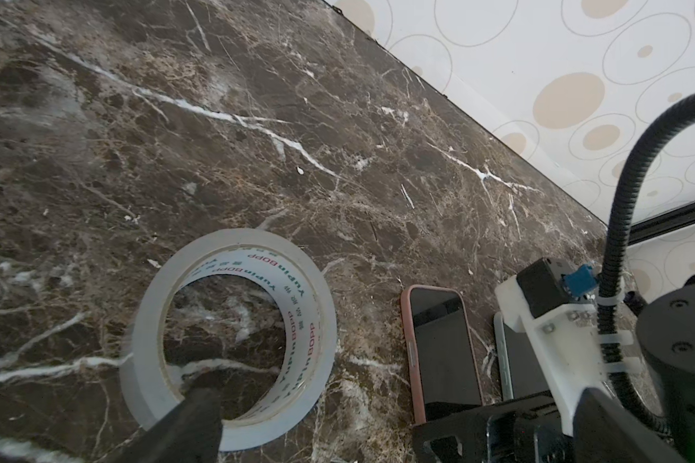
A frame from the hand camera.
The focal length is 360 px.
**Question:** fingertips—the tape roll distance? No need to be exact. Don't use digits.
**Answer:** Thirteen centimetres.

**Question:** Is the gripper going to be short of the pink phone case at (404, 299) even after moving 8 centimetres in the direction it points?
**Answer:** Yes.

